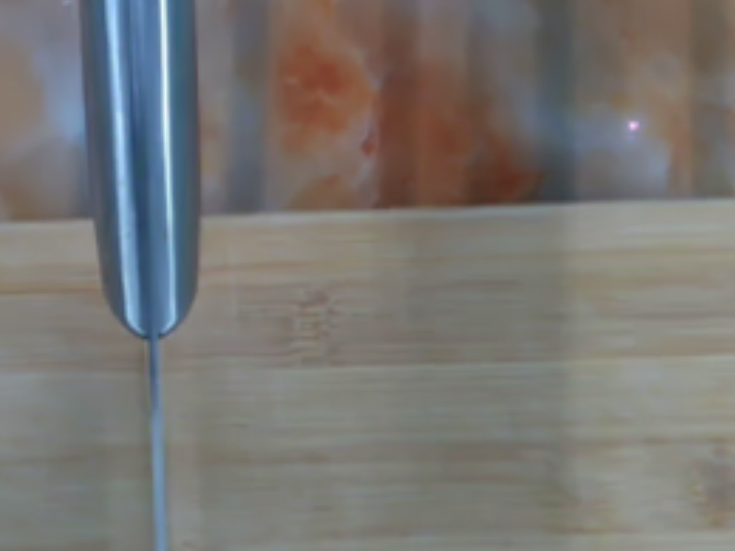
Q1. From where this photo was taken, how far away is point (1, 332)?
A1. I'd estimate 30.3 centimetres.

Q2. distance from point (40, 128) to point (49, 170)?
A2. Roughly 1.2 centimetres.

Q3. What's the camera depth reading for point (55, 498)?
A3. It's about 29.8 centimetres away.

